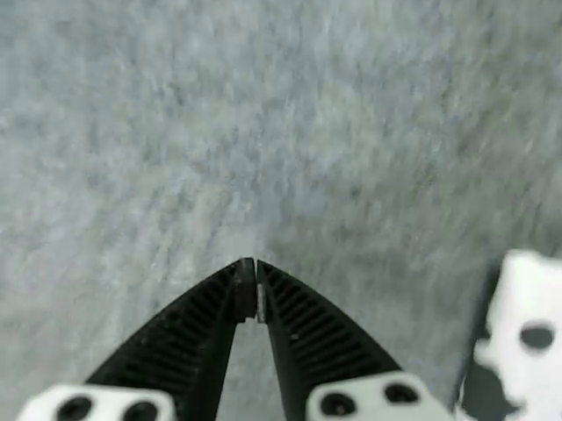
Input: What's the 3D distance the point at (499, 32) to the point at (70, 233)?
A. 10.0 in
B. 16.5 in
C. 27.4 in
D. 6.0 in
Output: D
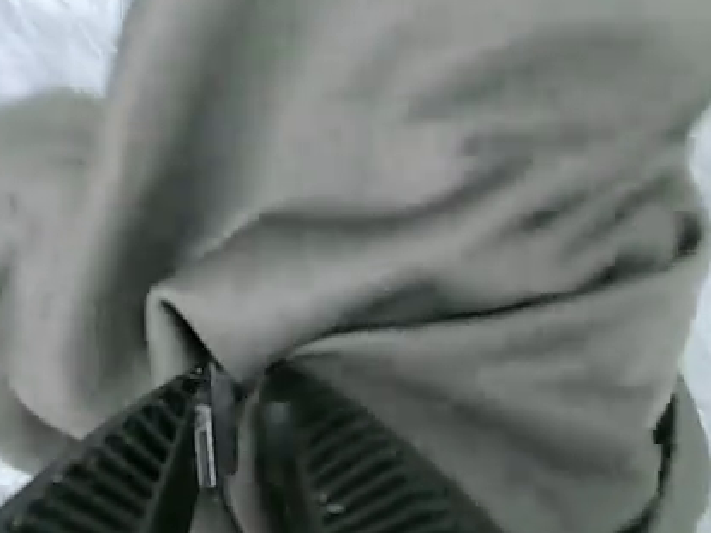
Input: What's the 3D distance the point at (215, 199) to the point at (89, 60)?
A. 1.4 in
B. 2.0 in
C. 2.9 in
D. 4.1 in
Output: A
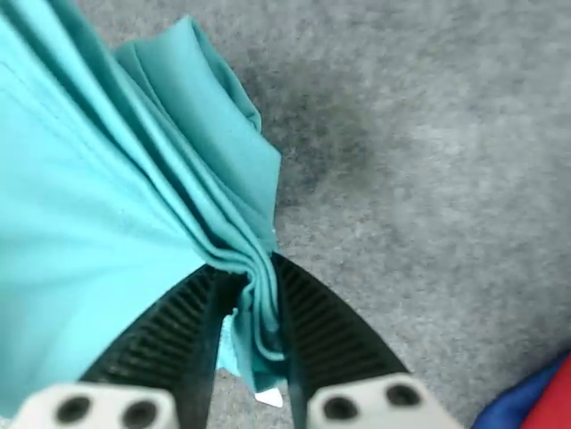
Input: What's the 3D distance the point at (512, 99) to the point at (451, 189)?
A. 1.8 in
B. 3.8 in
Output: A
